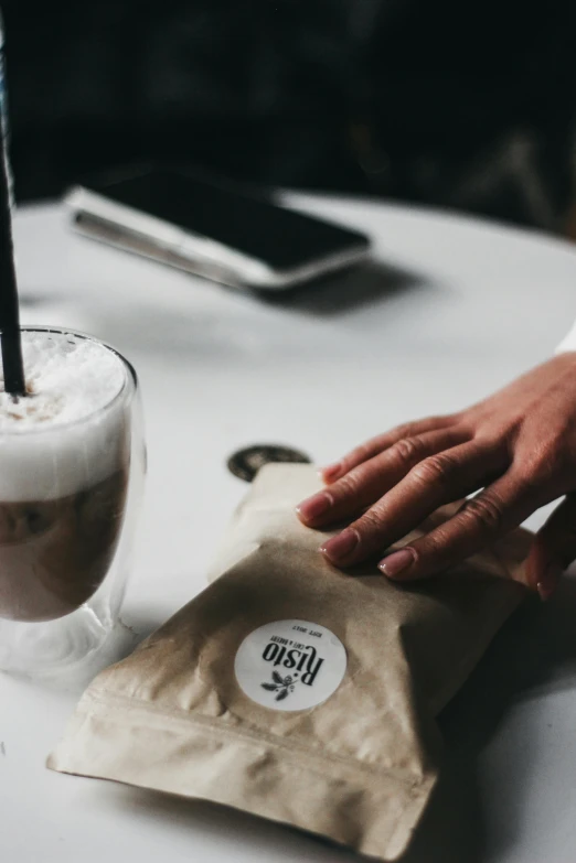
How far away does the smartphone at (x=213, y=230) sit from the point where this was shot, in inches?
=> 25.8 in
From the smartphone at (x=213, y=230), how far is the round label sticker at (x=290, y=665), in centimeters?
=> 27.2 cm
